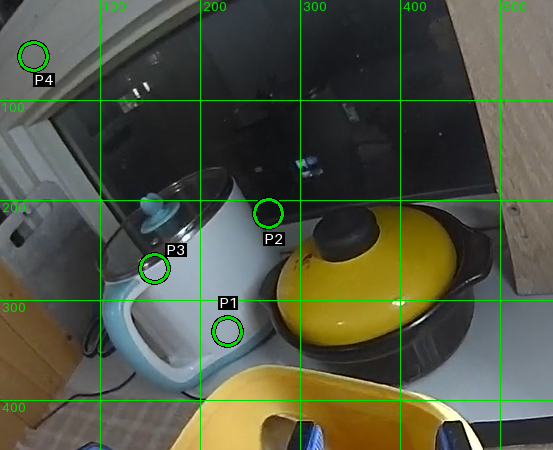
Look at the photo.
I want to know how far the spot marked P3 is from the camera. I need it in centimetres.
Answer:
About 41.2 cm.
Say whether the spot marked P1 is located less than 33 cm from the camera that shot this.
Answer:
No.
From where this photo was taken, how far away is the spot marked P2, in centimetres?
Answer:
About 62.0 cm.
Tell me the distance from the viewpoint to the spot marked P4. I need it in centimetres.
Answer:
About 52.3 cm.
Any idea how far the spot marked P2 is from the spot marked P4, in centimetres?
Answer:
About 38.5 cm.
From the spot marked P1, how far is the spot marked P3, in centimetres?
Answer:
About 9.8 cm.
